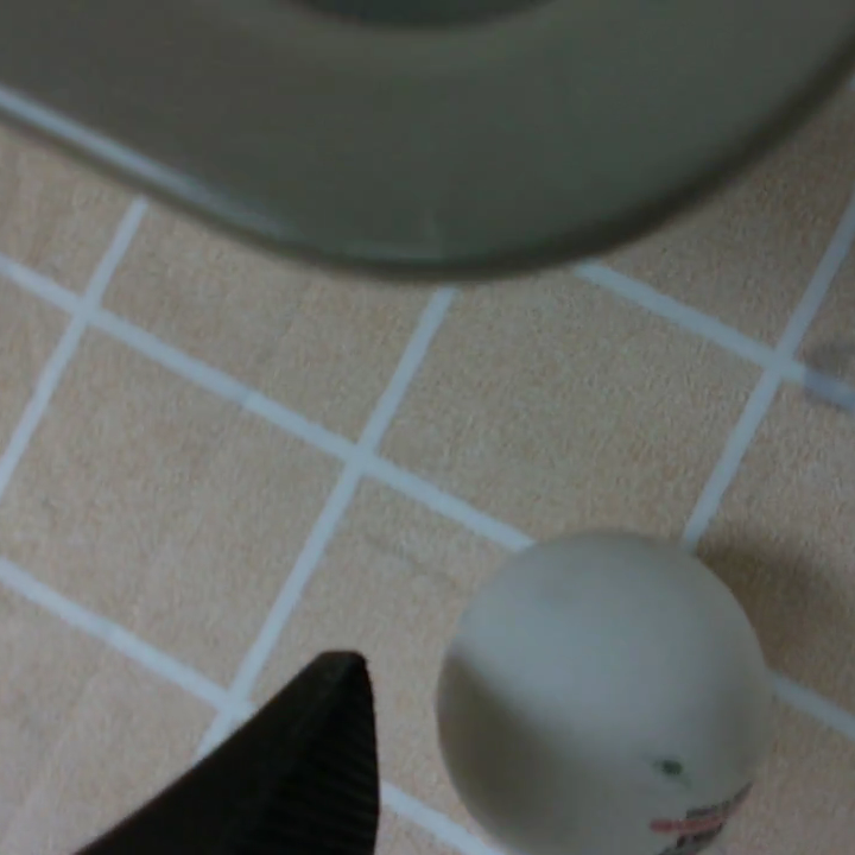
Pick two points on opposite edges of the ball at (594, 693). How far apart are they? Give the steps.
Physical span ≈ 3.8 cm
Edges: (437, 693), (771, 693)
Span in pixels = 771 - 437 = 334 px
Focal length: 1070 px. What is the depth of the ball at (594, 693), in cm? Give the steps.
Depth = focal length × physical span / span in pixels = 1070 × 3.8 / 334 = 12.2 cm
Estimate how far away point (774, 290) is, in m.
0.154
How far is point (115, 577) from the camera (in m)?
0.160
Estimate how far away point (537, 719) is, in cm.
11.5
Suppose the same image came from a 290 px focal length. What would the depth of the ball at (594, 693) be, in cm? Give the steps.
Depth = focal length × physical span / span in pixels = 290 × 3.8 / 334 = 3.3 cm
